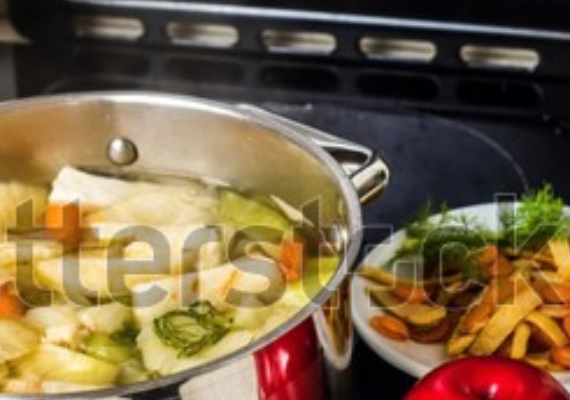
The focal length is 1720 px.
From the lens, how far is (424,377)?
0.88m

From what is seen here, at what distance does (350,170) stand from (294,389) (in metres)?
0.20

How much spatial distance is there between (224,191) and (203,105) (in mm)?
61

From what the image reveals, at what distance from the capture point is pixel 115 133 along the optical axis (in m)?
1.05

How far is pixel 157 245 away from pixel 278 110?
0.31 metres

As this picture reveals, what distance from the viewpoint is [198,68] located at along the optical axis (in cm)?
133

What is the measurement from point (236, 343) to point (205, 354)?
2cm

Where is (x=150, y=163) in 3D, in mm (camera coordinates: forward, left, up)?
(1055, 83, 22)

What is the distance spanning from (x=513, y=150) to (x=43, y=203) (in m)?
0.35

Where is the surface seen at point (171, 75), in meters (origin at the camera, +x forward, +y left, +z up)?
(1.33, 0.09, 0.10)

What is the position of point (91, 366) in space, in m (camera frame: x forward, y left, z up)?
(0.88, 0.10, -0.09)

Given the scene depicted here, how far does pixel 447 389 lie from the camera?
85 centimetres

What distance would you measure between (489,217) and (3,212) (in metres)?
0.31

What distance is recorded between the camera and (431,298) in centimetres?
103

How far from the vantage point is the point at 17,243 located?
1.00 meters

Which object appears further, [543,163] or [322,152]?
[543,163]

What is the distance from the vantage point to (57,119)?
1.03 m

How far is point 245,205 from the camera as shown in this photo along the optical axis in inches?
40.5

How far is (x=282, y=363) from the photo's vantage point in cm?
81
